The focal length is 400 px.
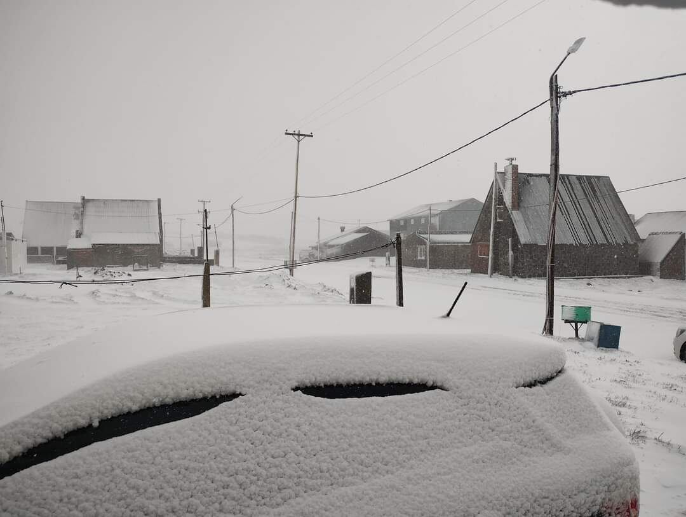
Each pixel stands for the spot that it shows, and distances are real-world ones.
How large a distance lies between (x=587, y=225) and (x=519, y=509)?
30411 mm

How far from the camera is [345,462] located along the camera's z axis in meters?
1.52

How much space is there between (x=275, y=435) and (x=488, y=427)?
35.9 inches

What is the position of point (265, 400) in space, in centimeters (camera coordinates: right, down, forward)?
(-30, 55, 156)

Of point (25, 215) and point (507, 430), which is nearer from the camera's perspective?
point (507, 430)

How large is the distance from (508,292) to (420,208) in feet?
170

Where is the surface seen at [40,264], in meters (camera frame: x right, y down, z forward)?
(-29.76, 0.56, 39.72)

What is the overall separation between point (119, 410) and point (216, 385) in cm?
34

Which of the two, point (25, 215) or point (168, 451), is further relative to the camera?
point (25, 215)

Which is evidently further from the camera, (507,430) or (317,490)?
(507,430)

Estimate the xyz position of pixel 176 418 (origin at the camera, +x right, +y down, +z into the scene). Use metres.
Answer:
(-0.61, 0.59, 1.49)

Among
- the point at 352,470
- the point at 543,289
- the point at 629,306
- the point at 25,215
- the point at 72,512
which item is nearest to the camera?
the point at 72,512

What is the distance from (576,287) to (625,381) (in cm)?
1726

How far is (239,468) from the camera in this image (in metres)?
1.43

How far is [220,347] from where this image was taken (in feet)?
5.57

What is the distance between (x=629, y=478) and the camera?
182 cm

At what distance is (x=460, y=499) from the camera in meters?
1.57

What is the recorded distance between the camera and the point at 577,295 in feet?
60.4

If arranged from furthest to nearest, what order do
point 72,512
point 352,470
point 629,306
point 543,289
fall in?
point 543,289, point 629,306, point 352,470, point 72,512

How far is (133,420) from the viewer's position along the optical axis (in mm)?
1453

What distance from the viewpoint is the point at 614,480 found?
1784 millimetres

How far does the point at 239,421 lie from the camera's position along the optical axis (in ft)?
4.93

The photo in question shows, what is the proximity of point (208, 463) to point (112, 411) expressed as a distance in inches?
15.5
